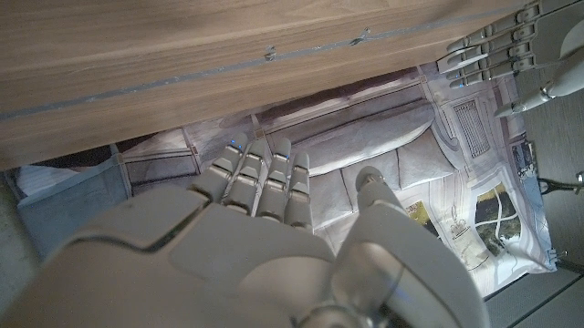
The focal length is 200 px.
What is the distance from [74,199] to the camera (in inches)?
19.61

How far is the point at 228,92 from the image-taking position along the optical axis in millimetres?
409

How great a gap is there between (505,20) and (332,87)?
384mm

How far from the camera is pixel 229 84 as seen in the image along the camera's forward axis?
37.2 centimetres

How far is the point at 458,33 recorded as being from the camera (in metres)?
0.511

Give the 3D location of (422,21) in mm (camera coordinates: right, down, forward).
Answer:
(234, -255, 372)

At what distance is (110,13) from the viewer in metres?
0.166

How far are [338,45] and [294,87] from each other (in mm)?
170

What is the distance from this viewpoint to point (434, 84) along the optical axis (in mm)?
725

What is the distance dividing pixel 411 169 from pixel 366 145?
0.600 ft

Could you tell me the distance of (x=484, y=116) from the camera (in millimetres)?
761

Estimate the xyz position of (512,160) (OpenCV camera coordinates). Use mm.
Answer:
(847, -37, 793)

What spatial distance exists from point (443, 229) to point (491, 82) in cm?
55.5

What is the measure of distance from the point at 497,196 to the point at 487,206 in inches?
2.10

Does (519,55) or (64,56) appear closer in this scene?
(64,56)

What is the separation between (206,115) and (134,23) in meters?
0.338

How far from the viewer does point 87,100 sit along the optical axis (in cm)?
27.9

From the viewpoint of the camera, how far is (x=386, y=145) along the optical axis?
63.8cm

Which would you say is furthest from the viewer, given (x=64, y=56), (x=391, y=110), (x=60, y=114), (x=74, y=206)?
(x=391, y=110)

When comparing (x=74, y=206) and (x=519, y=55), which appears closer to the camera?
(x=519, y=55)

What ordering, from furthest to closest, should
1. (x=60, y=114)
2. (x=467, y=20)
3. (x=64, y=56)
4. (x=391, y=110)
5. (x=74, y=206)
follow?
(x=391, y=110)
(x=74, y=206)
(x=467, y=20)
(x=60, y=114)
(x=64, y=56)

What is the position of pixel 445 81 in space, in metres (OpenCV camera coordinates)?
(0.545, -0.301, 0.737)

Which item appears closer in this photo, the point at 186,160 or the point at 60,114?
the point at 60,114
